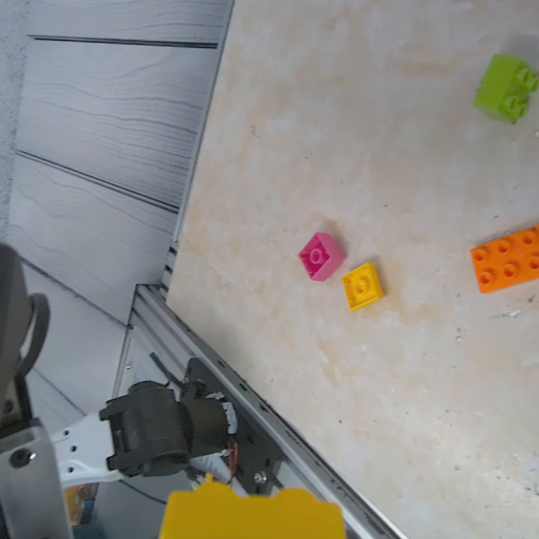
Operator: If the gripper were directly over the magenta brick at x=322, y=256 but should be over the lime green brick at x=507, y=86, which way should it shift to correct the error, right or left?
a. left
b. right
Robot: b
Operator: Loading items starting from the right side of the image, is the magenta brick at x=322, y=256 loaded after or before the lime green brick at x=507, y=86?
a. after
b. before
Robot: a
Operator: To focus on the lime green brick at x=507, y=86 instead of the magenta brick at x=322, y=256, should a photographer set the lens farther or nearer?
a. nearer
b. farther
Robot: a
